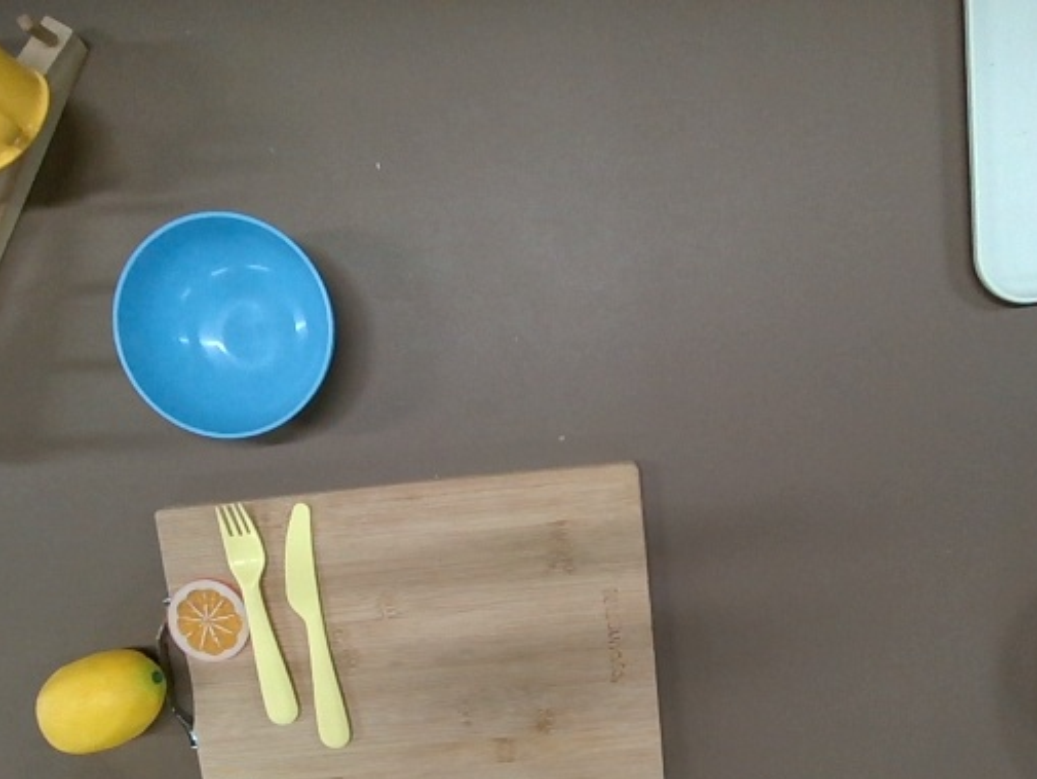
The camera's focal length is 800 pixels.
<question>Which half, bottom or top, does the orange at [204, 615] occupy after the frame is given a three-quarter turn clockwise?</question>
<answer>bottom</answer>
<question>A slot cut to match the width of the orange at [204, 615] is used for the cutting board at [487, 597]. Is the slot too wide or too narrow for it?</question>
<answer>too narrow</answer>
